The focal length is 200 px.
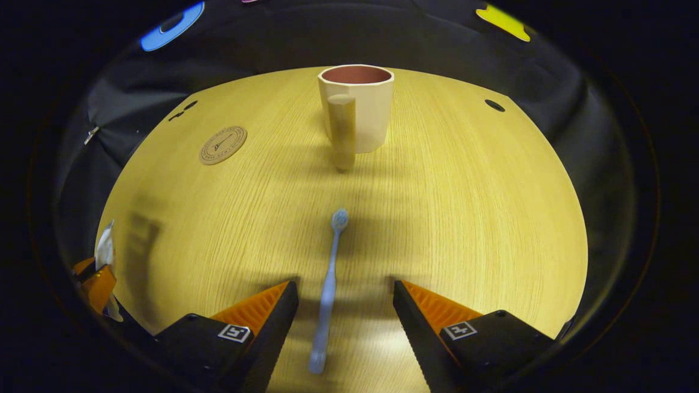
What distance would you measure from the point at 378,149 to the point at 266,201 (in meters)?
0.151

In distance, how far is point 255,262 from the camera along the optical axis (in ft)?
0.536

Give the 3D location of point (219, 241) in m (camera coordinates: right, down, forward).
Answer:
(-0.144, 0.055, 0.175)

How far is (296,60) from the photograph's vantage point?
40.0 centimetres

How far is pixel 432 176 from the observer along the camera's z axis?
211mm

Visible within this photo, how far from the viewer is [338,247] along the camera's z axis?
0.172 metres

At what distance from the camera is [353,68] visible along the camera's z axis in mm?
188

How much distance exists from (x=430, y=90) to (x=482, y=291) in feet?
1.378

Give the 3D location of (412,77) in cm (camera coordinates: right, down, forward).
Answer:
(15.7, -33.1, 37.3)

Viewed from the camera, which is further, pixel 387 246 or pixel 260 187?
pixel 260 187

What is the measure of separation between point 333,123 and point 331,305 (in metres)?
0.172

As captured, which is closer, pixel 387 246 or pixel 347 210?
pixel 387 246

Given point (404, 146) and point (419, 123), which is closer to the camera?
point (404, 146)

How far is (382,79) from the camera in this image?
18.4cm

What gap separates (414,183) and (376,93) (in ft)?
0.376

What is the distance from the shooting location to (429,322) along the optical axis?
79mm

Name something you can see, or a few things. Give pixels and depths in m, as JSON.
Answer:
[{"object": "thick cylindrical handle", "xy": [343, 133], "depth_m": 0.153}, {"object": "yellow wood-grain desktop", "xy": [468, 221], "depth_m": 0.179}, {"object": "slim pale-blue plastic toothbrush", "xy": [328, 288], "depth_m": 0.149}]

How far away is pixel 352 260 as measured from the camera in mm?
165
